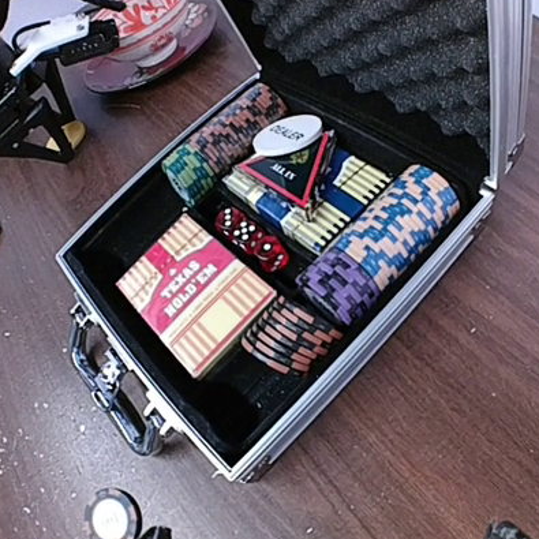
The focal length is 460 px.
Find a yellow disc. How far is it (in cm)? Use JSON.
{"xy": [75, 130], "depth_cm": 39.3}
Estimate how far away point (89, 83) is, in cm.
40.3
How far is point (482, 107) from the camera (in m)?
0.209
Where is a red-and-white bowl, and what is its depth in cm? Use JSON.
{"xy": [150, 7], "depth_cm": 40.4}
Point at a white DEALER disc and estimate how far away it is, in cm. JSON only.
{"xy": [291, 134], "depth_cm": 28.1}
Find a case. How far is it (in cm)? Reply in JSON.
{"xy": [412, 66], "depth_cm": 21.7}
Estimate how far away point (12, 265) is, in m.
0.341
